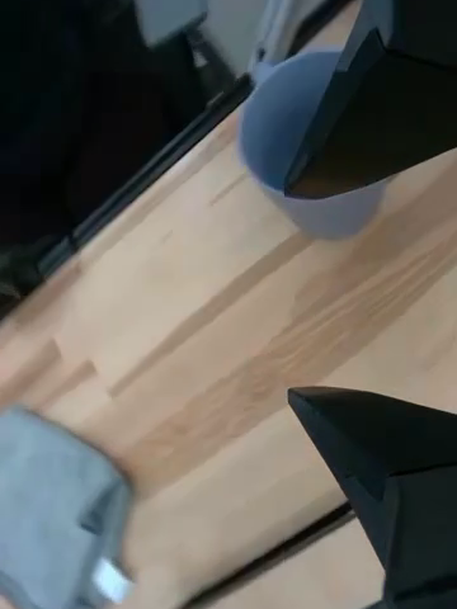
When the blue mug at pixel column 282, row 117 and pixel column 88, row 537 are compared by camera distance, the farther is pixel column 88, row 537.
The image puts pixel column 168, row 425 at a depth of 34.4cm.
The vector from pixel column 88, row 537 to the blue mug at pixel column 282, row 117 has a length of 36.5cm.
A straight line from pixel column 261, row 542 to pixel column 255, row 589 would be 4.5cm long.
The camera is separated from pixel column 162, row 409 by 34.8cm.
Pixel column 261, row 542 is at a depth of 29.6cm.
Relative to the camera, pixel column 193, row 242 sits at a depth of 36.7cm.
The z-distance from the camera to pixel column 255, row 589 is 25.2cm.
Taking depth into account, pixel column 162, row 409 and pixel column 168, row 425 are 1.5cm apart.
